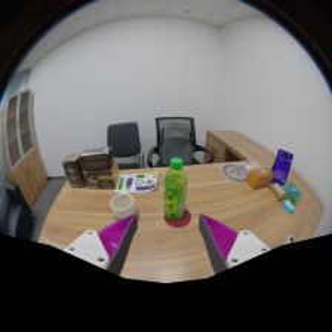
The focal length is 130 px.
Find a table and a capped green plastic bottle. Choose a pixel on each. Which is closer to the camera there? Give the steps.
Table: pixel (222, 200), depth ~ 45.7 cm
Capped green plastic bottle: pixel (177, 189), depth ~ 33.1 cm
Compare the depths: 33.1 < 45.7
Answer: capped green plastic bottle
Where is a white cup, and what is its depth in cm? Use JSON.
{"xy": [122, 205], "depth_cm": 40.0}
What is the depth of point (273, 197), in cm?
42.7
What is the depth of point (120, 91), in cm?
135.2
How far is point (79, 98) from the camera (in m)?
1.263
